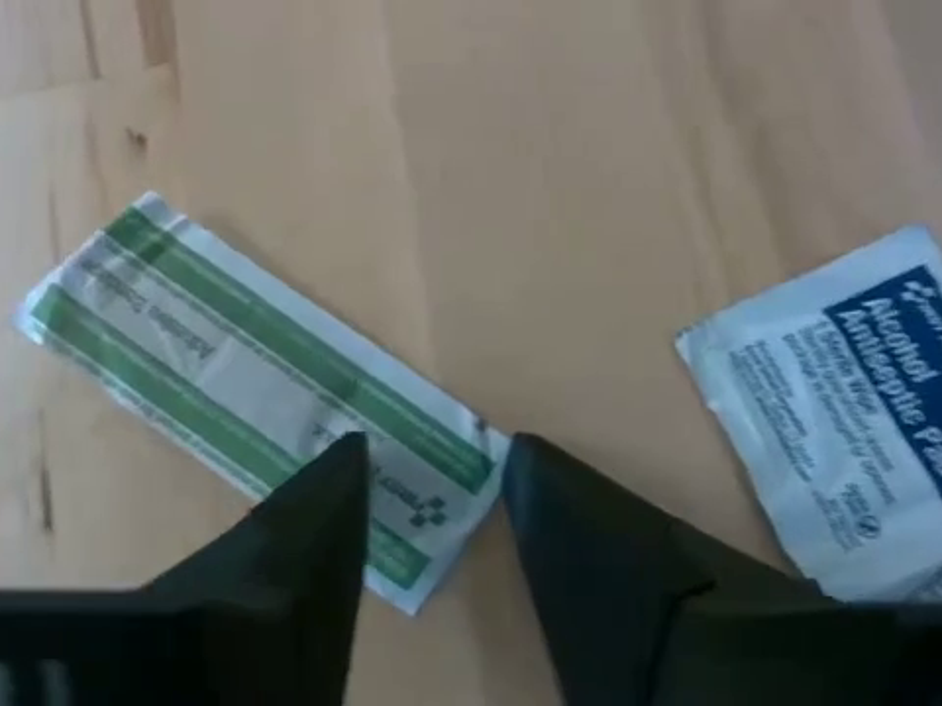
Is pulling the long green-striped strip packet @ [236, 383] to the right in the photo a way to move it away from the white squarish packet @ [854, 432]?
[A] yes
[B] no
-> B
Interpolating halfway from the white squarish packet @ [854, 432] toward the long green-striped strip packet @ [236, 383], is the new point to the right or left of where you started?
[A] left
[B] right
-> A
